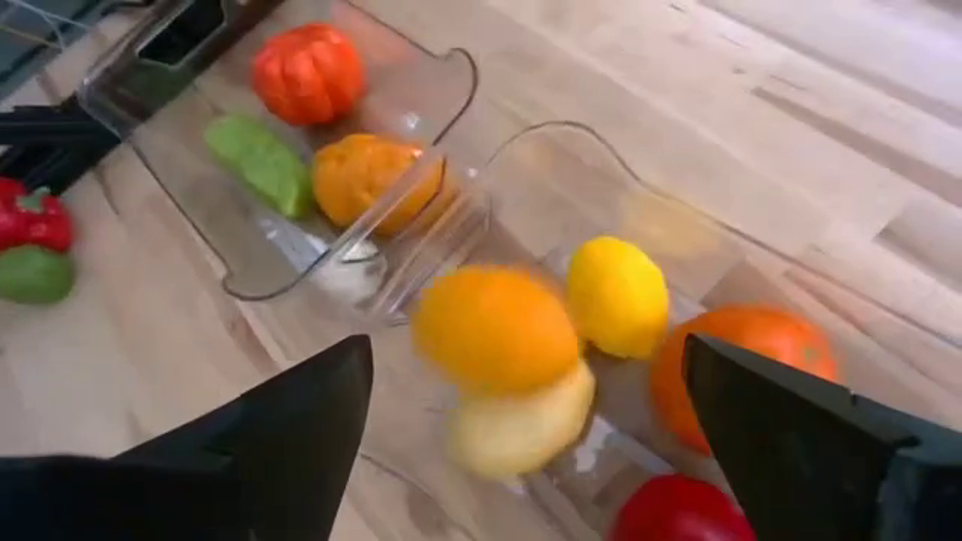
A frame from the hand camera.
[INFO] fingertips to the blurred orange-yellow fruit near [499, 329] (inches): 3.2
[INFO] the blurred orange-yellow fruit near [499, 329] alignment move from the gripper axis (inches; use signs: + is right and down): (-0.3, 1.2)
